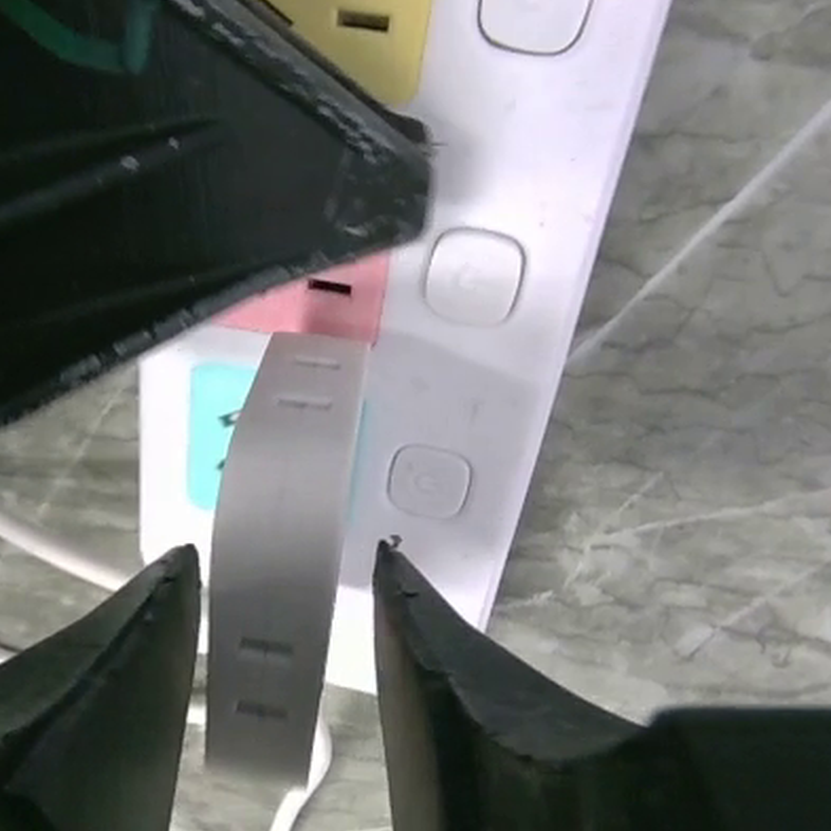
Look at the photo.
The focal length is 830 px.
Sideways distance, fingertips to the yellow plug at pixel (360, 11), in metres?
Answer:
right by 0.012 metres
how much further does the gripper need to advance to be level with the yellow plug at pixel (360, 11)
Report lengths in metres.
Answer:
0.047 metres
